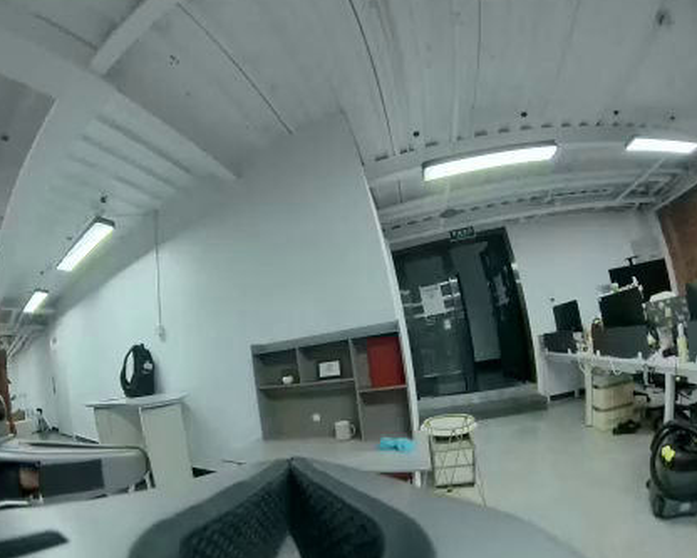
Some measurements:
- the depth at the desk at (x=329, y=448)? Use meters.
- about 1.101 meters
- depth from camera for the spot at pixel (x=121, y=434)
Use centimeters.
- about 117.7 centimeters
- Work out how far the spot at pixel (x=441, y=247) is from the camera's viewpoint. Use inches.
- about 170.4 inches
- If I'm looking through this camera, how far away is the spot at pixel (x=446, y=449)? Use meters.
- about 1.751 meters
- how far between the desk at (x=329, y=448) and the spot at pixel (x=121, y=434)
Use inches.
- about 65.1 inches
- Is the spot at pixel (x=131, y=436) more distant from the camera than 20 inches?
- yes
